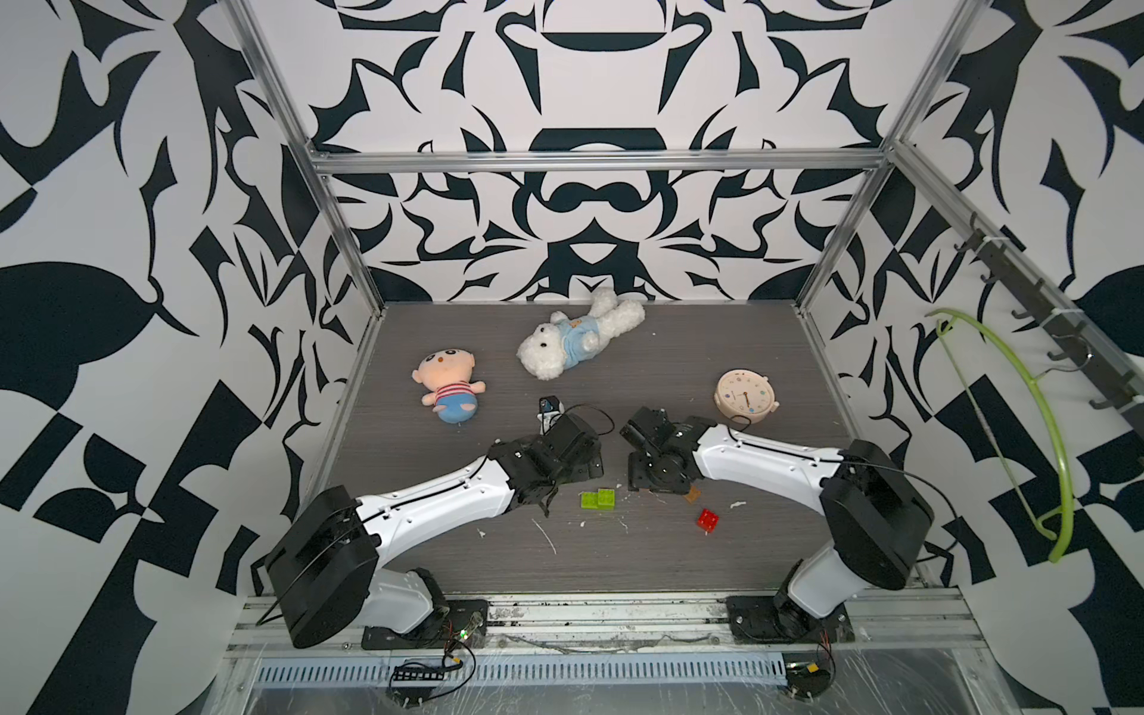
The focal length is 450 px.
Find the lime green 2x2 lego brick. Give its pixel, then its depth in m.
(608, 497), 0.868 m
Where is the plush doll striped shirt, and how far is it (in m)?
(448, 372), 0.989 m
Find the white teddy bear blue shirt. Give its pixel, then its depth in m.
(549, 349), 1.020 m
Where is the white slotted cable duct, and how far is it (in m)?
(484, 669), 0.714 m
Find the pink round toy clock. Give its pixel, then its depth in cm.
(740, 393), 101.7 cm
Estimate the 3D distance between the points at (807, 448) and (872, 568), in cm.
13.2
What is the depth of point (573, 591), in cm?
78.9
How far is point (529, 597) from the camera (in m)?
0.779
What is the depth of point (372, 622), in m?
0.546
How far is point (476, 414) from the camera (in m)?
0.990
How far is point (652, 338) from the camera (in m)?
1.165
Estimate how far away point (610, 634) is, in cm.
74.5
